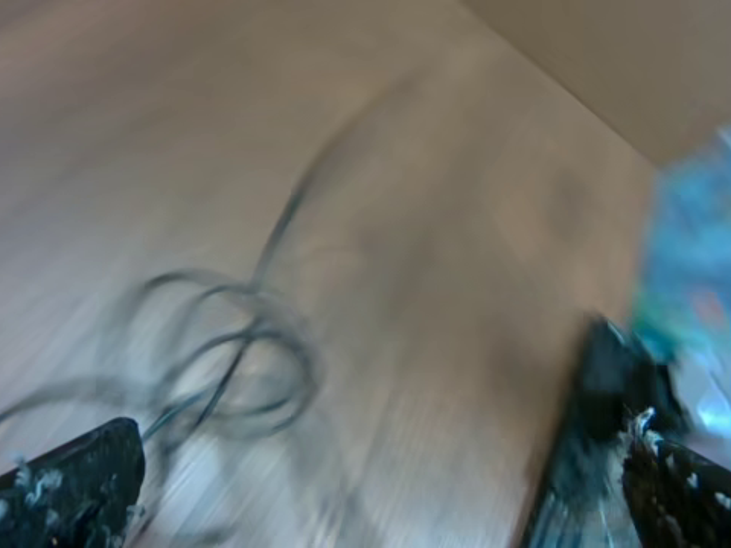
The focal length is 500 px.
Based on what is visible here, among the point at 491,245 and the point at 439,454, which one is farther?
the point at 491,245

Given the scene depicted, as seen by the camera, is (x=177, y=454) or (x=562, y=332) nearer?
(x=177, y=454)

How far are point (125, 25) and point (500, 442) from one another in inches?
24.90

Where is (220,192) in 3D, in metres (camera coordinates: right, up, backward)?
(-0.154, 0.087, -0.535)

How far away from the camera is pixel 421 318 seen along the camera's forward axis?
0.566 meters

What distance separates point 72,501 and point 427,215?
57.6 cm

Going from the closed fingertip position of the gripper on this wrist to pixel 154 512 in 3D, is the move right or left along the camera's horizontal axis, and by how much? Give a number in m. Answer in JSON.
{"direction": "left", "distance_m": 0.173}

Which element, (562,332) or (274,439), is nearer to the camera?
(274,439)

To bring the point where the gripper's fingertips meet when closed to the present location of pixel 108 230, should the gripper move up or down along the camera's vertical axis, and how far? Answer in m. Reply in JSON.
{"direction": "up", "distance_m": 0.075}

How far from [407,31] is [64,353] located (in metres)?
0.638

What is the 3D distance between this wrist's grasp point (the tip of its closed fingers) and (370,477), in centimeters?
41.3

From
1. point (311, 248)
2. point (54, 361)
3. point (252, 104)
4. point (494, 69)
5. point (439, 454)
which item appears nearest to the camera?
point (54, 361)

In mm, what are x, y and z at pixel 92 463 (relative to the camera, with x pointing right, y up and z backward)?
(-44, -31, -81)

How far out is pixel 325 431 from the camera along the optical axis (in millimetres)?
477

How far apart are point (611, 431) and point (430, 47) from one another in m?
0.599

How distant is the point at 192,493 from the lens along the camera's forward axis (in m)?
0.417

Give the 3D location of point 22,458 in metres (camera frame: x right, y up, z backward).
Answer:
(-0.261, -0.141, -0.386)

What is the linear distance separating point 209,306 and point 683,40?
78.0 centimetres

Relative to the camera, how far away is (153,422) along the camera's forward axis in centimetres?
42.7

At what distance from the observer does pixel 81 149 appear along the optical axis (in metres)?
0.498

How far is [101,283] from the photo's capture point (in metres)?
0.456

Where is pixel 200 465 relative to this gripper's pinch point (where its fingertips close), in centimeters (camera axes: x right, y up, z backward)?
(-14.4, -12.9, -33.2)

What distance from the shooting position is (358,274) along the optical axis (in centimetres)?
55.8

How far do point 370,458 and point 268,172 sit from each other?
1.075 feet

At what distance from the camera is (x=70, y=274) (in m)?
0.449

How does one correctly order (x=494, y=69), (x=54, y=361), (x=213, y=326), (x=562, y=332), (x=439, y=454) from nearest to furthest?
(x=54, y=361)
(x=213, y=326)
(x=439, y=454)
(x=562, y=332)
(x=494, y=69)

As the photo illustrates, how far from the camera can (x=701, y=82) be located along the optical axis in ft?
2.463
